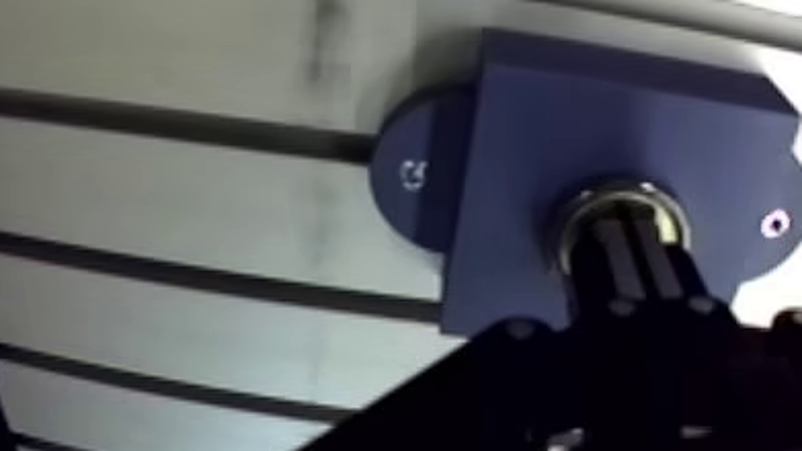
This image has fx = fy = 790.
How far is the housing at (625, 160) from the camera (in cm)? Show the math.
True size ≈ 10.4 cm
Opposite edges: (373, 198), (796, 136)
Size in pixels = √((796 − 373)² + (198 − 136)²) = 428 px
Depth = focal length × true size / size in pixels = 790 × 10.4 / 428 = 19.2 cm
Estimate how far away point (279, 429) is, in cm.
25.3
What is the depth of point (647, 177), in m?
0.18
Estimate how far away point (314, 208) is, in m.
0.21
